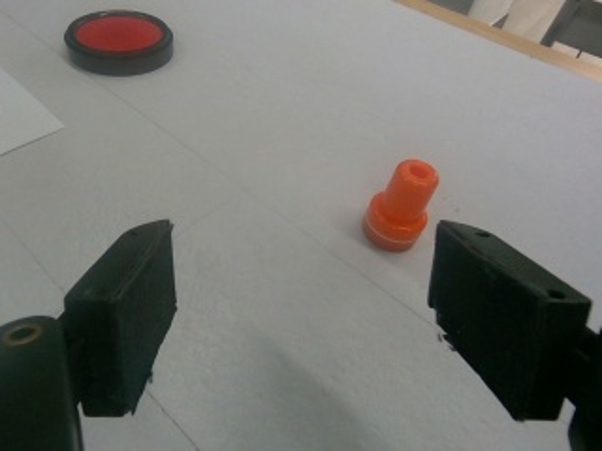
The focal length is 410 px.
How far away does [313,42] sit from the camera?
1.058 feet

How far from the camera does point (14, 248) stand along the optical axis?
6.13 inches

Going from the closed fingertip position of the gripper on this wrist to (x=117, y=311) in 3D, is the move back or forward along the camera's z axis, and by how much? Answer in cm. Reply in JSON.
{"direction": "back", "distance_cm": 4.8}

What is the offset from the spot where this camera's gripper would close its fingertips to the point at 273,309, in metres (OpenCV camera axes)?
(-0.010, 0.026, 0.047)

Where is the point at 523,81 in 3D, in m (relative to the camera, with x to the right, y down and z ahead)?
(0.171, -0.111, 0.328)

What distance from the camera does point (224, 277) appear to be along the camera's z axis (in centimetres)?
16.5

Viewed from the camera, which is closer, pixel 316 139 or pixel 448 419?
pixel 448 419

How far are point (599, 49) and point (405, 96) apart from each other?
4.846ft

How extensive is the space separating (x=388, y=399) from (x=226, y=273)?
0.076 metres

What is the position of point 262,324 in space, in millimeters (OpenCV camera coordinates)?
(-15, 37, 154)

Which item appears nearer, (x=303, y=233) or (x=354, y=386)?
(x=354, y=386)

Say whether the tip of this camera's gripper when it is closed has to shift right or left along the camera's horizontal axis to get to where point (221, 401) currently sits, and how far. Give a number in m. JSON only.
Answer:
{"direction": "left", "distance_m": 0.026}

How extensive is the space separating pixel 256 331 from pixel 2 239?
4.38 inches

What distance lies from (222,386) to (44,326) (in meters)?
0.084

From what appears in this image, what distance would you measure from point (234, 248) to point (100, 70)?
16.0 centimetres

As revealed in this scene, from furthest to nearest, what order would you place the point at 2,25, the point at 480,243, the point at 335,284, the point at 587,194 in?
the point at 2,25
the point at 587,194
the point at 335,284
the point at 480,243

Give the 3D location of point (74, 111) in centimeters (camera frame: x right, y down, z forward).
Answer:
(-12.8, -6.4, 22.0)

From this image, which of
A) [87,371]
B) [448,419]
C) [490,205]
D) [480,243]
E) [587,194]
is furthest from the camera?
[587,194]

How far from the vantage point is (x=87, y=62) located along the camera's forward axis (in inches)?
9.56

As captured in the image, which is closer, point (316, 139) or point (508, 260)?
point (508, 260)

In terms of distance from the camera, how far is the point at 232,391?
0.136 meters

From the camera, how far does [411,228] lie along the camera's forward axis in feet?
0.600

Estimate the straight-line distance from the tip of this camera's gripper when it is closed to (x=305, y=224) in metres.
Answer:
0.079

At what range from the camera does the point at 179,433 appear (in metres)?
0.124

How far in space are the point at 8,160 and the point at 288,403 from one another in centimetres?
17.3

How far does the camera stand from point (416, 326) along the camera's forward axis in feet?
0.545

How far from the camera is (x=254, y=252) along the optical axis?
0.176m
